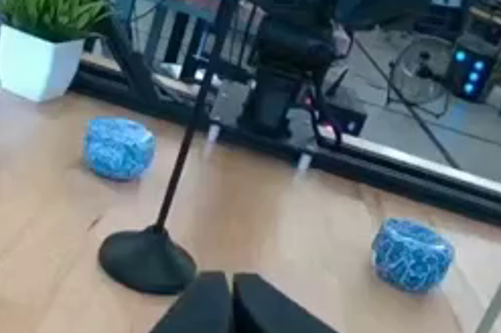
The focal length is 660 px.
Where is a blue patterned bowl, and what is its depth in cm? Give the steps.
Pixel: (412, 254)
Edges: (375, 238), (445, 273)
Size in the image = √((445 − 375)² + (273 − 238)²) = 78 px
True size ≈ 6.1 cm
Distance = focal length × true size ÷ size in the image = 660 × 6.1 ÷ 78 = 51.6 cm
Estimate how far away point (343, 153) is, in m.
0.785
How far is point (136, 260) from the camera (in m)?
0.438
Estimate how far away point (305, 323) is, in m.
0.084
